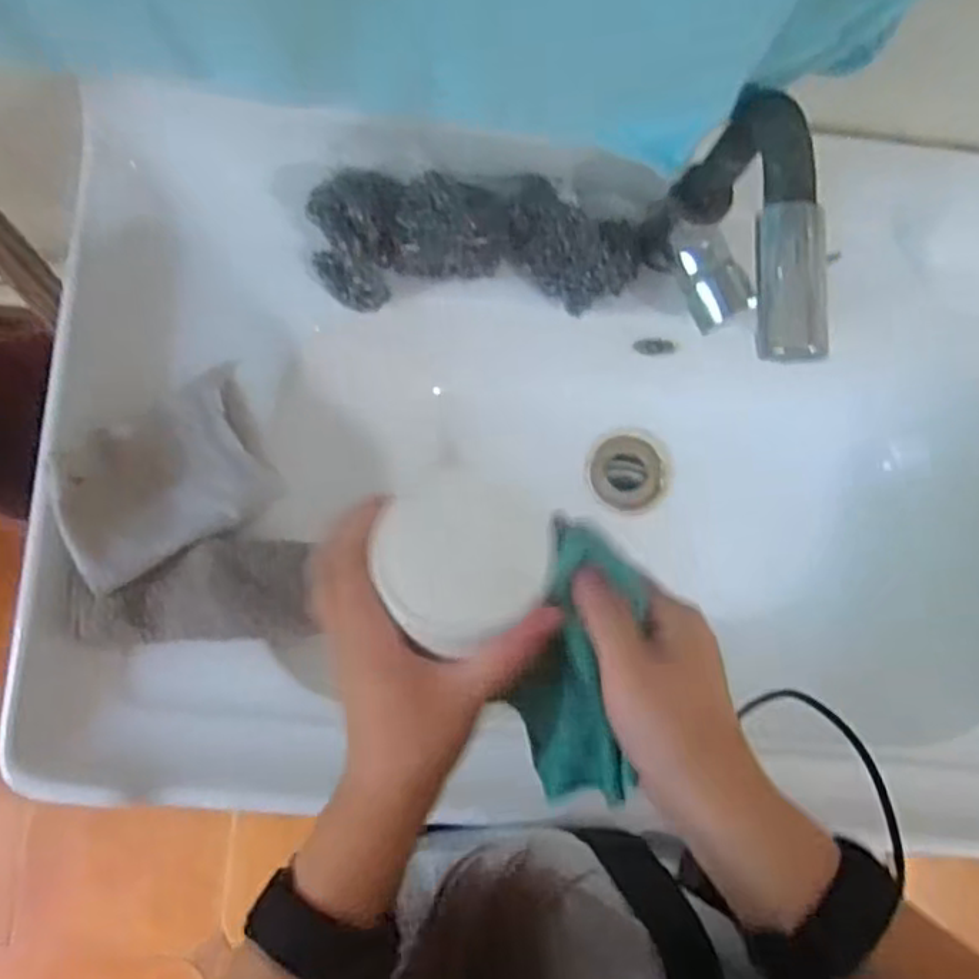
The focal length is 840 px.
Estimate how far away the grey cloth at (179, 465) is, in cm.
56.9
